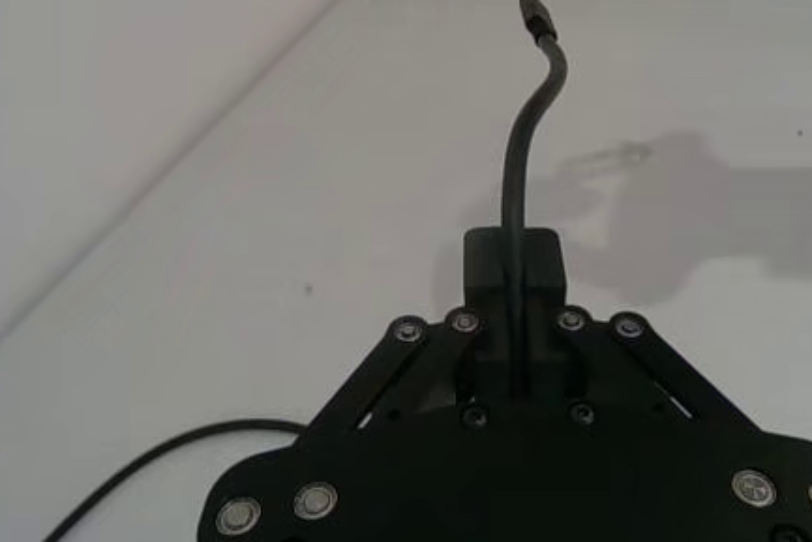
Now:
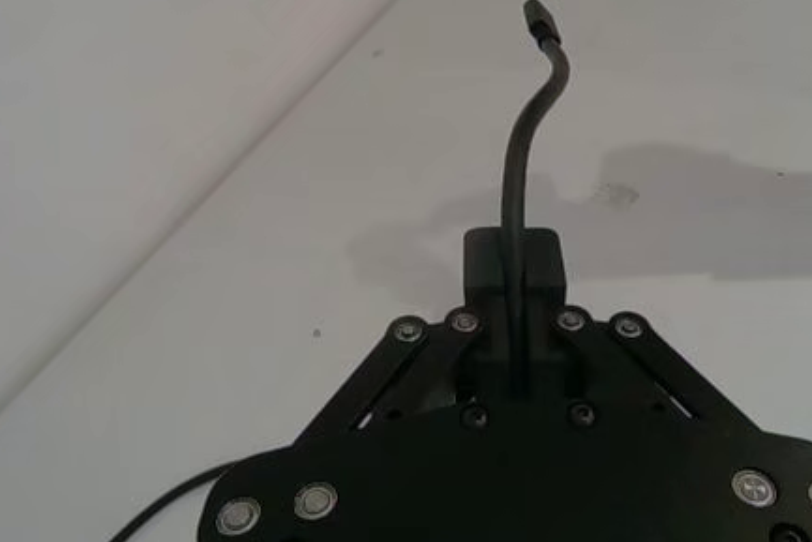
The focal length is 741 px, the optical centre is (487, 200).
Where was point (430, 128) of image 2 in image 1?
[434, 75]
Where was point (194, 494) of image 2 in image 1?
[186, 451]
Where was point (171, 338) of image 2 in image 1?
[159, 285]
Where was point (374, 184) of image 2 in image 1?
[374, 132]
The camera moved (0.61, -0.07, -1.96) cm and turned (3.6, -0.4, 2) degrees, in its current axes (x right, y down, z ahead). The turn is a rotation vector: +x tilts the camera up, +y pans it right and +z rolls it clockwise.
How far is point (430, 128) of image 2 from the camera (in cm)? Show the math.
In image 1: (434, 75)
Lens distortion: small
With the camera's turn undone = (434, 75) rotated by (-3.6, 0.4, -2) degrees = (436, 124)
Disparity in x = 436 − 430 = 6 px, too small to triangulate
Estimated depth ≈ 52.0 cm
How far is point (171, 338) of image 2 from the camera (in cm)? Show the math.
In image 1: (159, 285)
Lens distortion: small
With the camera's turn undone = (159, 285) rotated by (-3.6, 0.4, -2) degrees = (166, 344)
Disparity in y = 344 − 338 = 6 px, too small to triangulate
Estimated depth ≈ 43.1 cm
